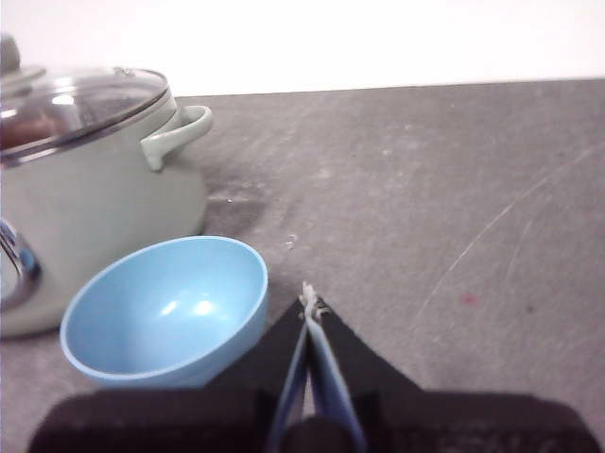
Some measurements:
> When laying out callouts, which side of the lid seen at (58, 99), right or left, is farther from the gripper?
left
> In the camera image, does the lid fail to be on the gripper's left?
no
